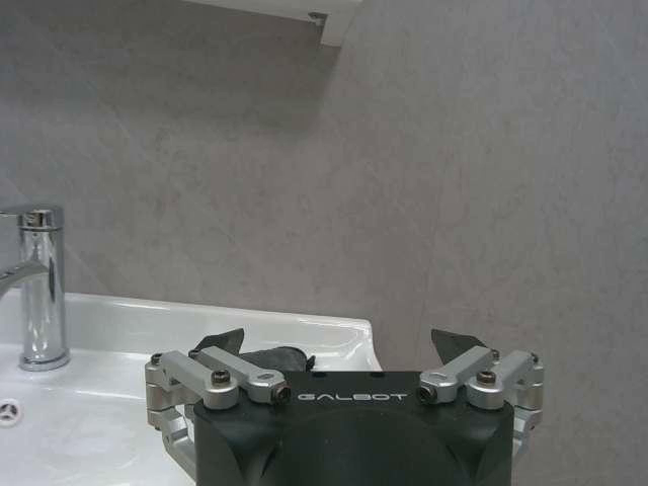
[INFO] the point at x=95, y=185 camera range: 51 cm
[INFO] estimated 3D distance, the point at x=95, y=185 to the point at x=360, y=330: 40 cm
[INFO] point-to-point distance the point at x=640, y=274–the point at x=156, y=322: 72 cm
[INFO] depth at the point at x=360, y=330: 54 cm
[INFO] true distance the point at x=434, y=57 to the point at x=130, y=239: 47 cm
[INFO] viewer distance to the point at x=640, y=274: 60 cm
[INFO] the point at x=323, y=305 observed depth: 56 cm
